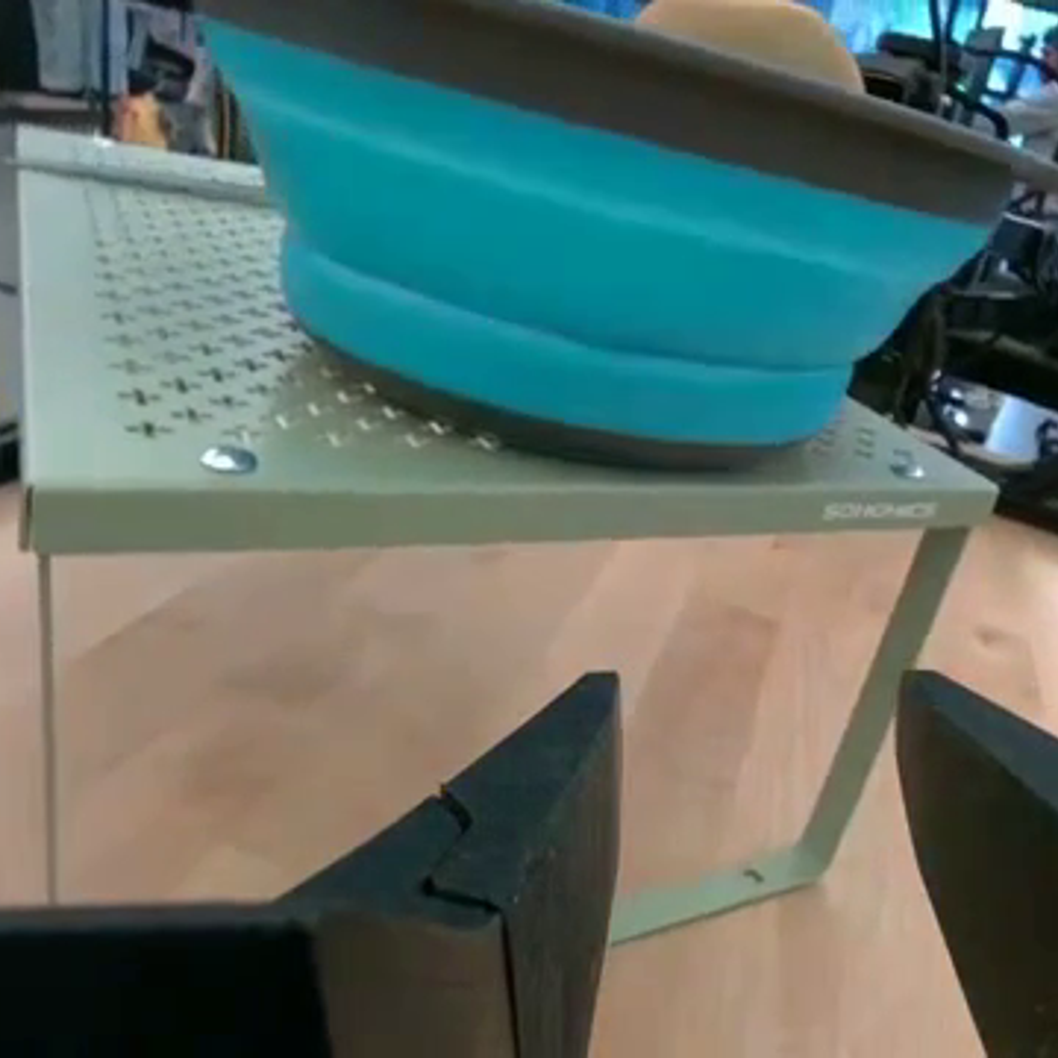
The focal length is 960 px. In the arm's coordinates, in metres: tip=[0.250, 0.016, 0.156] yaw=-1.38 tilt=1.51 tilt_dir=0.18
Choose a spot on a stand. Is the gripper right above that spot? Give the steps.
Stand: at (210, 442)
Where the gripper would land: below the image
Offset right in the image ≈ -0.092 m
Offset up in the image ≈ 0.071 m
Image right, in the arm's axes = (cos(yaw), sin(yaw)) = (cos(-1.38), sin(-1.38)) = (0.190, -0.982)
Image up, in the arm's axes = (-sin(yaw), cos(yaw)) = (0.982, 0.190)
Move = offset right × image right + offset up × image up = -0.092 × (0.190, -0.982) + 0.071 × (0.982, 0.190) = (0.052, 0.104) m
New position = tip + move = (0.250, 0.016) + (0.052, 0.104) = (0.302, 0.120) m
Length of the move = √(0.052² + 0.104²) = 0.116 m
Lined up (within 0.02 m)? 0.116 ≥ 0.02, so no
